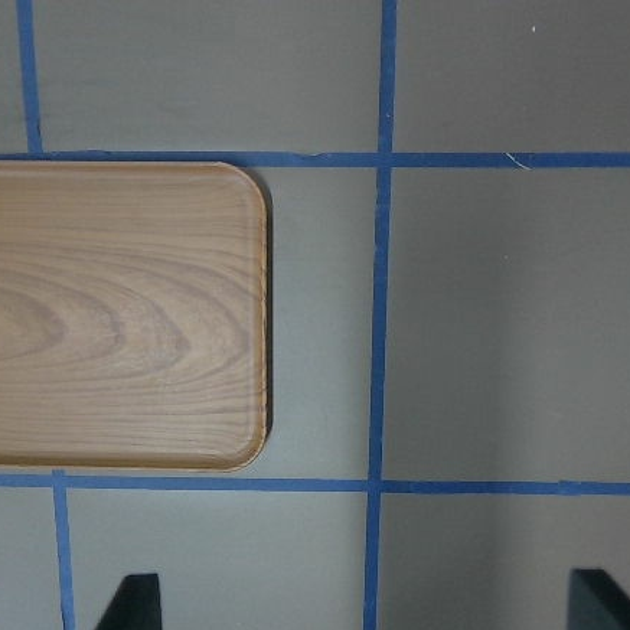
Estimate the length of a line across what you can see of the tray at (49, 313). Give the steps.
Real size: about 22.1 cm
Edges: (54, 163), (54, 464)
Size in the image = 464 - 163 = 301 px
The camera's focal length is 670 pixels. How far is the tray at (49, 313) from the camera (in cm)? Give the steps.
Depth = focal length * real size / size in the image = 670 * 22.1 / 301 = 49.2 cm
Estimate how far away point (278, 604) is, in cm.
53.1
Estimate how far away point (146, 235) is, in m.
0.473
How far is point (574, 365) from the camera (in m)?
0.487
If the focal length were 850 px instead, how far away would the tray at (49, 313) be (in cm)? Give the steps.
Depth = focal length * real size / size in the image = 850 * 22.1 / 301 = 62.4 cm
